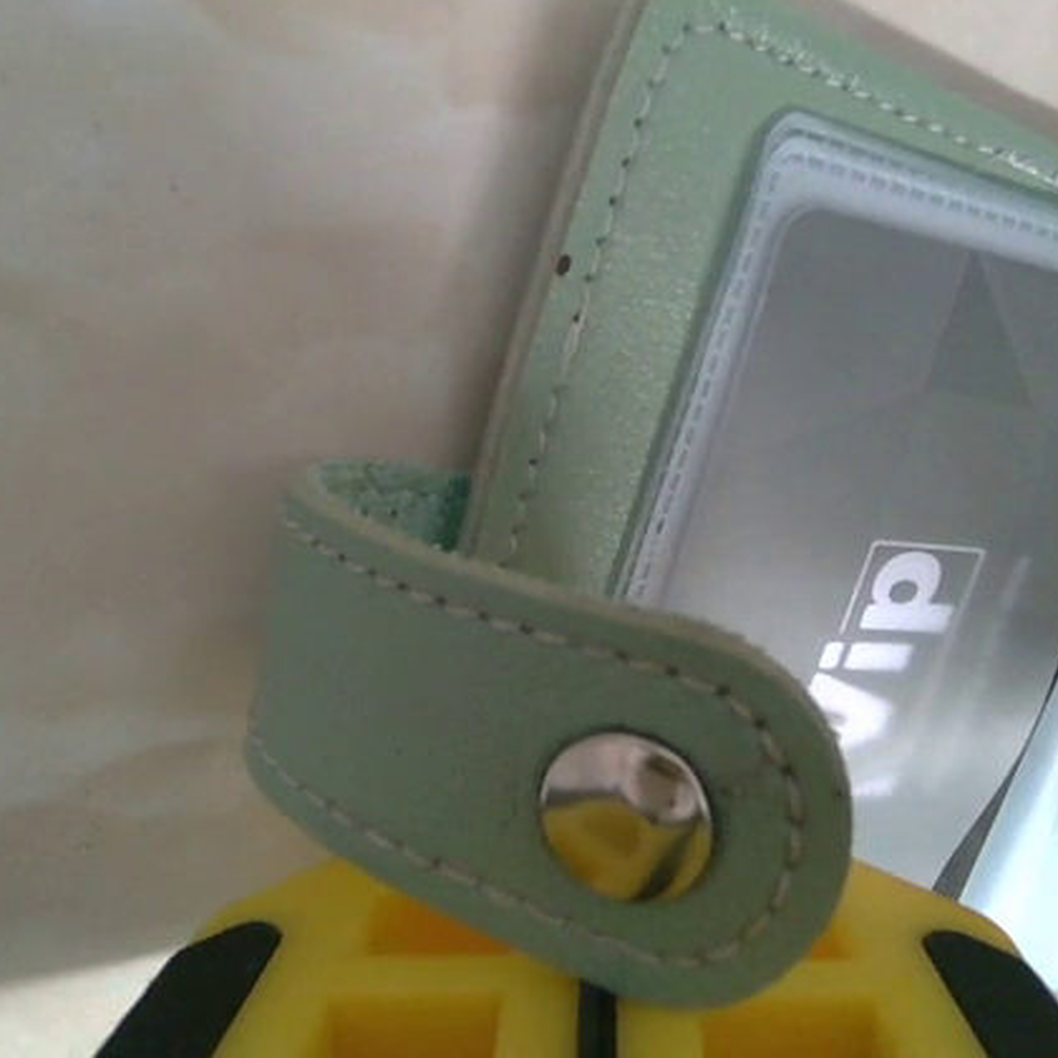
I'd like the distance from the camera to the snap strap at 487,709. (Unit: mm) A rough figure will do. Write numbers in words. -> Fifty-seven millimetres
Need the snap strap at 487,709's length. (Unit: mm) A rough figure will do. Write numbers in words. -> Forty millimetres
